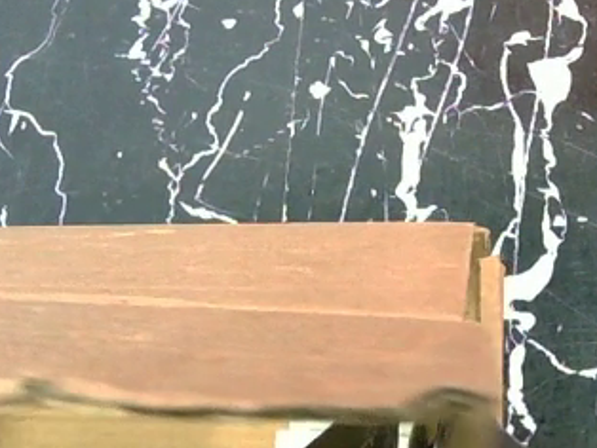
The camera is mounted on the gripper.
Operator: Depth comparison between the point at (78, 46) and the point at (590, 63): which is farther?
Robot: point at (78, 46)
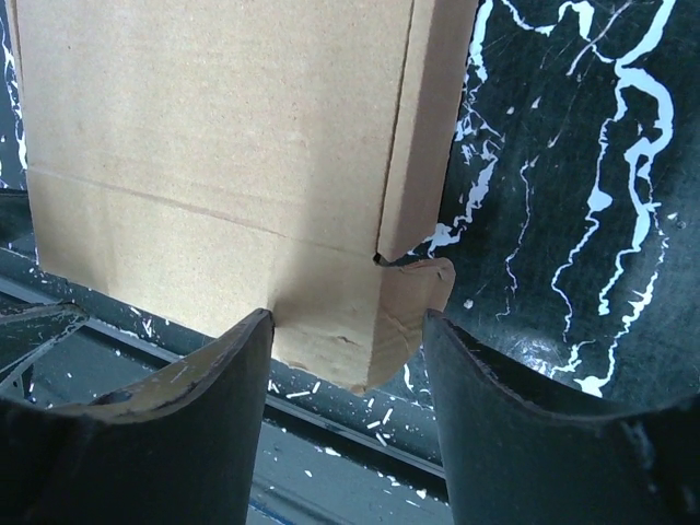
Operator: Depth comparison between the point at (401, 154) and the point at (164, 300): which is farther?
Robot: point at (164, 300)
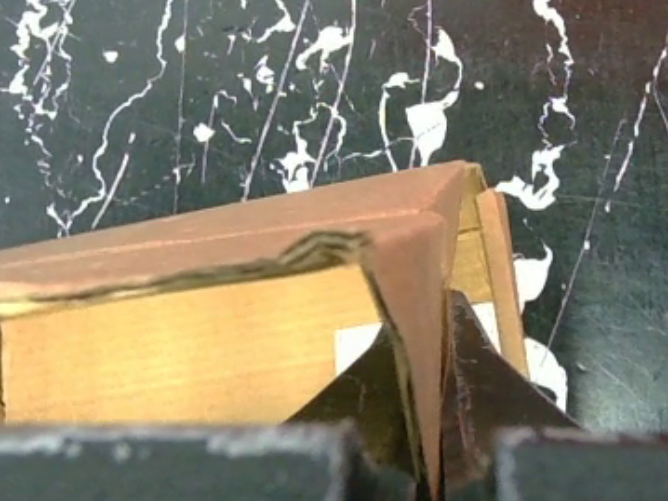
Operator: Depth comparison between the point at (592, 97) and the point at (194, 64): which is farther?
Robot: point at (194, 64)
